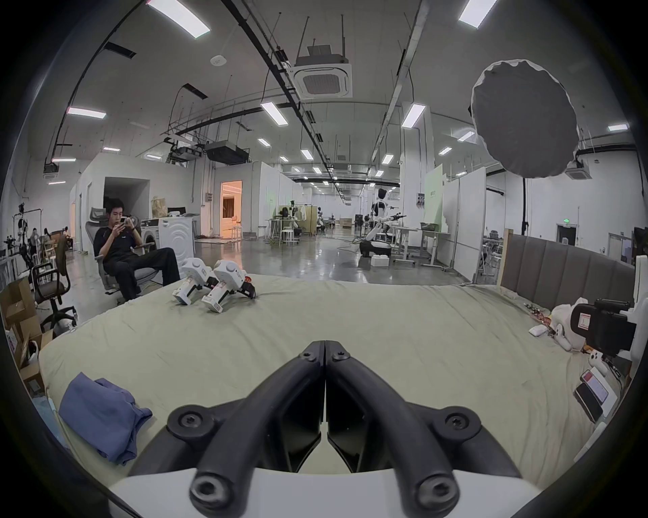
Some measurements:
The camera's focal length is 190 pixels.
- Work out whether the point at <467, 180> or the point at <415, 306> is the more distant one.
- The point at <467, 180>.
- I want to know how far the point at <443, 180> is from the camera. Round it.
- Approximately 3.5 meters.
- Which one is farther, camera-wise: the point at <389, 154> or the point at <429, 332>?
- The point at <389, 154>.
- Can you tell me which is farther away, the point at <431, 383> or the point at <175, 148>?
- The point at <175, 148>.
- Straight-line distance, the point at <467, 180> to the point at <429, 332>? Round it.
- Approximately 3.2 meters.
